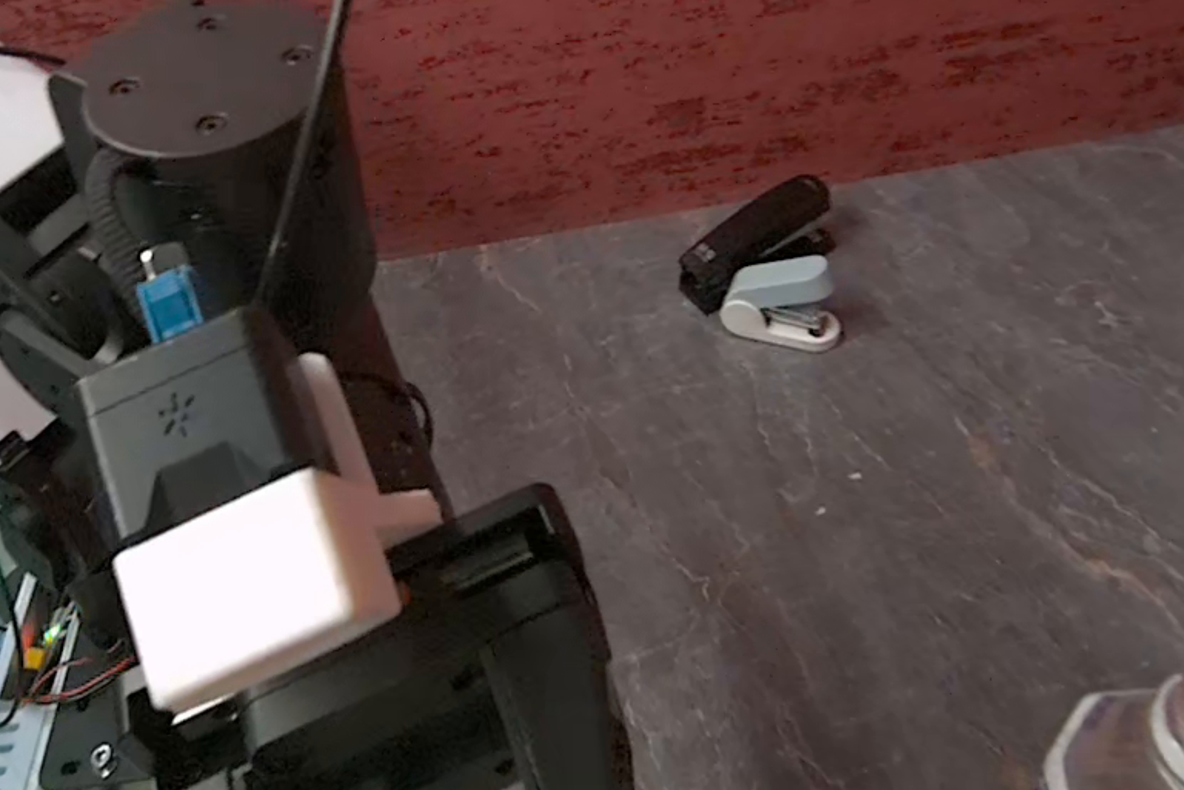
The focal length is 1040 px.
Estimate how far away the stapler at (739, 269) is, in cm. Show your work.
Actual size ≈ 8.7 cm
Endpoints: (679, 275), (826, 262)
Size in the image = √((826 - 679)² + (275 - 262)²) = 148 px
Depth = focal length × actual size / size in the image = 1040 × 8.7 / 148 = 61.1 cm
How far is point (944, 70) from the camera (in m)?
0.73
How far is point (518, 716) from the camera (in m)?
0.19
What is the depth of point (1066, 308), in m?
0.60
